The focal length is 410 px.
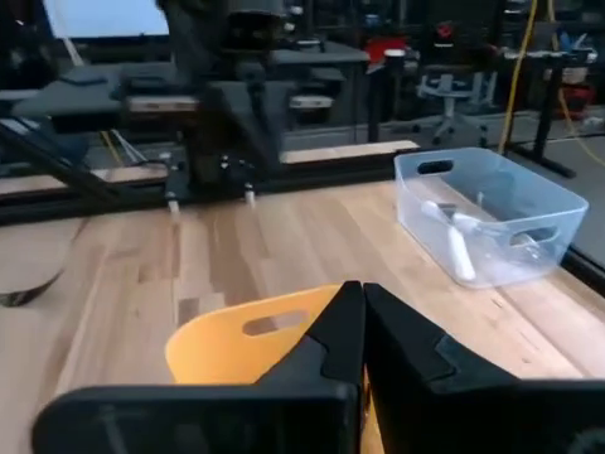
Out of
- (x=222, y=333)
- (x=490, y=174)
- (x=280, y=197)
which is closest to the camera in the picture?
(x=222, y=333)

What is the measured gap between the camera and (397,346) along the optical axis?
69 millimetres

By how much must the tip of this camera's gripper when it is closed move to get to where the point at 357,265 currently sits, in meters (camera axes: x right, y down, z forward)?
(0.045, 0.025, 0.351)

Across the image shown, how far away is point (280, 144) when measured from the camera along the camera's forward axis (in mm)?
308

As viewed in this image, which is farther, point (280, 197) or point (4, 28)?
point (4, 28)

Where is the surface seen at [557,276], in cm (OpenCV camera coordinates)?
(27.6, 5.4, 42.3)

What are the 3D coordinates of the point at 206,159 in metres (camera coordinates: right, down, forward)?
(-0.135, -0.095, 0.587)

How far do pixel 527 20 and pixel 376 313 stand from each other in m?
2.82

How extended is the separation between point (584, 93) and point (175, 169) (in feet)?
15.63

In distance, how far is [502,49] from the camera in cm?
227.3

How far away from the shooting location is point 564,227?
0.39 metres

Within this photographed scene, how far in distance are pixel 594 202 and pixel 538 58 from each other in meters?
0.99

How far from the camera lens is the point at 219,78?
32.0 cm

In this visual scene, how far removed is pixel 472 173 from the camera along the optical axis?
0.56 metres

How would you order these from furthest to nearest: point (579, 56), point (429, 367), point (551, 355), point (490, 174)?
point (579, 56), point (490, 174), point (551, 355), point (429, 367)

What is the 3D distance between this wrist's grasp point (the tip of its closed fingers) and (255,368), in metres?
0.21

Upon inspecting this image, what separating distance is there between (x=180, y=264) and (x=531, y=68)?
2.73 metres

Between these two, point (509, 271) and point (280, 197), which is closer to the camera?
point (509, 271)

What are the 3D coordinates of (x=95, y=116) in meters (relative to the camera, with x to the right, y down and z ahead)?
(-0.451, -0.241, 0.916)

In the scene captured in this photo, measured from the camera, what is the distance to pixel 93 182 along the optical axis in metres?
0.57

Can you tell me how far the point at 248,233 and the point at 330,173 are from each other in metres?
0.20

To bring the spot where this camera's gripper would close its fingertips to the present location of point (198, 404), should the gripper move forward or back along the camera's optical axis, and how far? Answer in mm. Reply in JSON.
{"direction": "back", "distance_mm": 73}

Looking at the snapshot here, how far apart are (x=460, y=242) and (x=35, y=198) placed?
1.880 ft

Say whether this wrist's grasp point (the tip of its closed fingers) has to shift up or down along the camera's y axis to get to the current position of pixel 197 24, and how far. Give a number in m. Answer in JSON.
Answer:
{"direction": "up", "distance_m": 0.189}

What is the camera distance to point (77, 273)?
0.46 meters

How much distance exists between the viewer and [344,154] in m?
0.79
